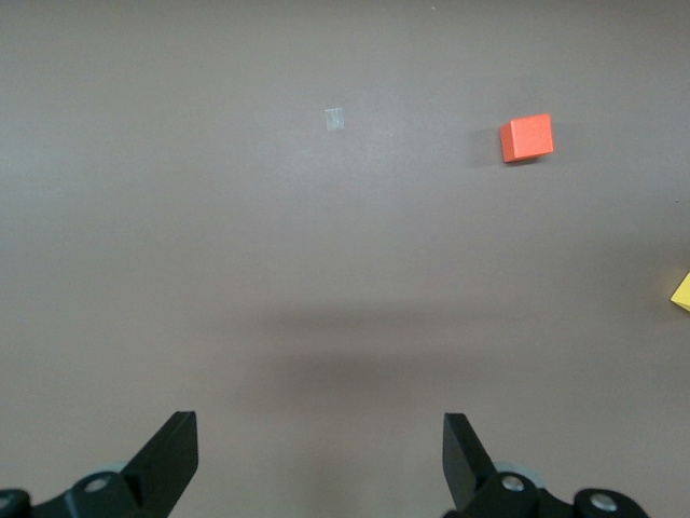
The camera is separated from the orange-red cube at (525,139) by 53 cm.
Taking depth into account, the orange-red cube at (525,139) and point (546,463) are 47 cm apart.
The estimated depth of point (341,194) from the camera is 59 cm.
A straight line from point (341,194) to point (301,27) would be 23 cm long.
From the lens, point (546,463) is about 62 cm away.
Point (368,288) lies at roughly 61 cm from the camera.
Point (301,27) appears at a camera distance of 57 cm.
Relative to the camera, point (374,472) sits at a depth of 64 cm.
